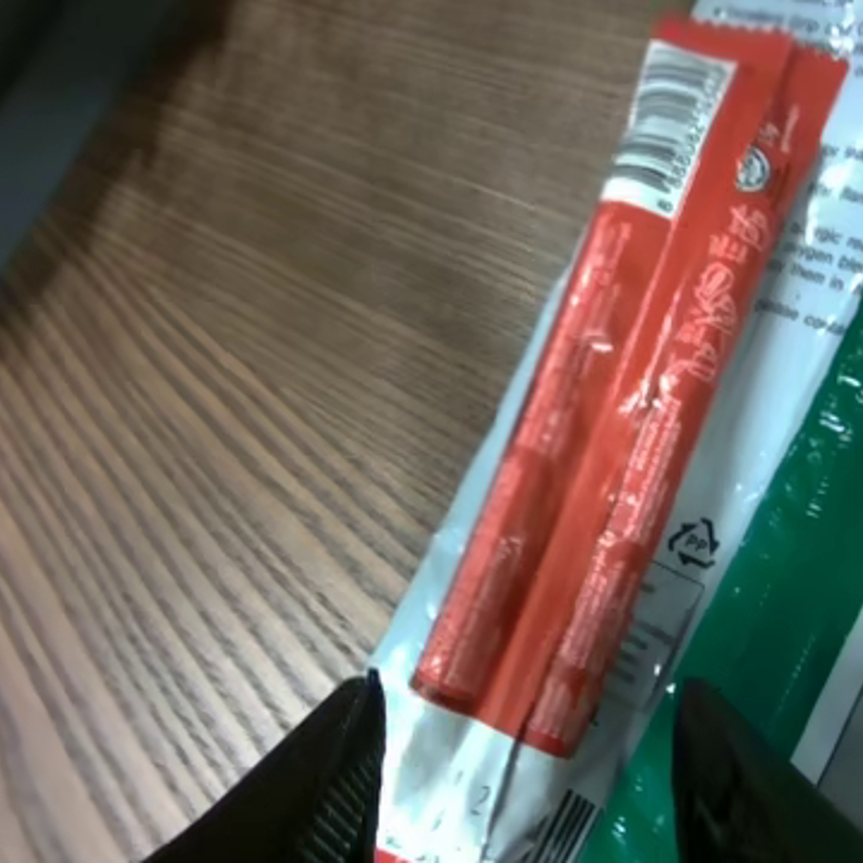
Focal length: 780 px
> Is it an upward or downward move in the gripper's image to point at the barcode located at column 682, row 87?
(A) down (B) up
B
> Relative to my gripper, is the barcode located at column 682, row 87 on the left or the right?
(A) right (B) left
A
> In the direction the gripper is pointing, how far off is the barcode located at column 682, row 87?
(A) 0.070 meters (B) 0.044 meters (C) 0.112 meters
A
